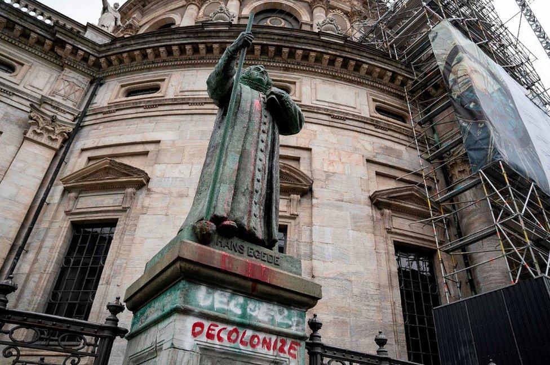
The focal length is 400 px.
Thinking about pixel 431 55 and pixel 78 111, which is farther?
pixel 431 55

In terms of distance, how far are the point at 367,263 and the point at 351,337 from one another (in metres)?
2.05

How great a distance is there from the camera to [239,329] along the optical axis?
10.8 ft

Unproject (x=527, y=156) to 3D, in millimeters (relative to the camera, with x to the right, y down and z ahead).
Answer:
(7681, -807, 12180)

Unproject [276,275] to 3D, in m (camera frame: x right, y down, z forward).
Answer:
(0.02, 0.83, 3.59)

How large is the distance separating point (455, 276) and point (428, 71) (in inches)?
327

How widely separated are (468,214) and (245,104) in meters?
10.1

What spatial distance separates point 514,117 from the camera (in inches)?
523

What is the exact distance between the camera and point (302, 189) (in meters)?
11.7

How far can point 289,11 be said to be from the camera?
74.6ft

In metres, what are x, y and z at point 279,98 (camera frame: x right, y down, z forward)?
(0.06, -1.01, 4.82)

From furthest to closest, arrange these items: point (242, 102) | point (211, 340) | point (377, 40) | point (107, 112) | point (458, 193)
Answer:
point (377, 40) → point (107, 112) → point (458, 193) → point (242, 102) → point (211, 340)

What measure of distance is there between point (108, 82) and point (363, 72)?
10037mm

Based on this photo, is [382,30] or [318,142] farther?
[382,30]

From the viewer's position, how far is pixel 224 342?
10.4 feet

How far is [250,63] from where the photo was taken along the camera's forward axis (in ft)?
49.7

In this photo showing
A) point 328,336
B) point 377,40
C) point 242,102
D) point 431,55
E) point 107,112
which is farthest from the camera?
point 377,40

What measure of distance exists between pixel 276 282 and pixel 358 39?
65.1ft

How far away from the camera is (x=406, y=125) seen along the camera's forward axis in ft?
49.3

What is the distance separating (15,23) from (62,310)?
11.0 metres

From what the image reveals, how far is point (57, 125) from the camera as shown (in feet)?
44.9

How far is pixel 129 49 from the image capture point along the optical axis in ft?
51.2
